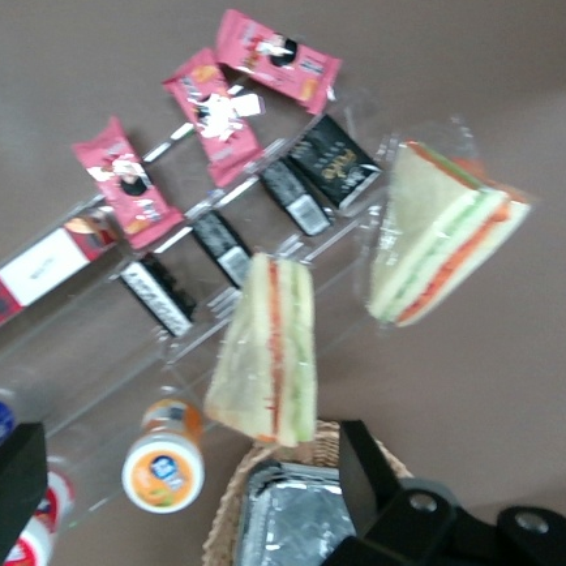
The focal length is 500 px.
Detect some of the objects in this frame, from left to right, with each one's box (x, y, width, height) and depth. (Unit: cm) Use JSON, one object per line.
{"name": "pink snack packet", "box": [73, 117, 110, 132], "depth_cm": 49.8}
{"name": "silver foil package", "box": [120, 253, 77, 83], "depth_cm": 42.6}
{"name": "orange and white bottle", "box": [123, 398, 82, 116], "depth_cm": 35.4}
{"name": "pink snack packet", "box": [163, 48, 100, 140], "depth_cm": 48.5}
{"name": "silver foil package", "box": [192, 210, 60, 78], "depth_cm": 42.2}
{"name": "wicker basket", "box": [203, 421, 208, 145], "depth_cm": 56.0}
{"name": "wrapped sandwich", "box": [205, 253, 112, 193], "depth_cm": 34.2}
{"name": "pink snack packet", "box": [216, 9, 126, 106], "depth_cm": 48.7}
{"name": "silver foil package", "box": [235, 462, 120, 104], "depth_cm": 54.2}
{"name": "silver foil package", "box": [260, 158, 71, 78], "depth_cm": 41.8}
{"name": "silver foil package", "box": [288, 116, 94, 94], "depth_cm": 44.0}
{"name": "wrapped sandwich", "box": [368, 141, 163, 185], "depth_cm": 32.8}

